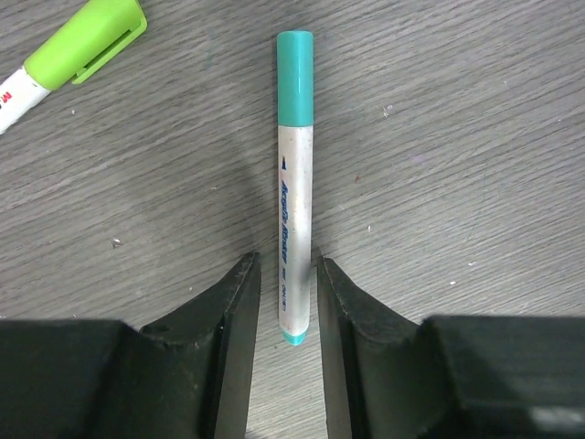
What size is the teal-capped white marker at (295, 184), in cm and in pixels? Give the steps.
True span ≈ 12.5 cm
Opposite edges: (294, 30), (297, 345)
Span in pixels = sqrt((297 - 294)^2 + (345 - 30)^2) = 315 px
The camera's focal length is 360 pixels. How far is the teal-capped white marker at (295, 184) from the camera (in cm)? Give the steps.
Depth = focal length * true span / span in pixels = 360 * 12.5 / 315 = 14.3 cm
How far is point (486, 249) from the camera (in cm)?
16.1
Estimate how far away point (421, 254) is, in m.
0.159
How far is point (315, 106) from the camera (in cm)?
13.2
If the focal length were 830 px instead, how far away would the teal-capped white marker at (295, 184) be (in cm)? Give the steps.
Depth = focal length * true span / span in pixels = 830 * 12.5 / 315 = 32.9 cm
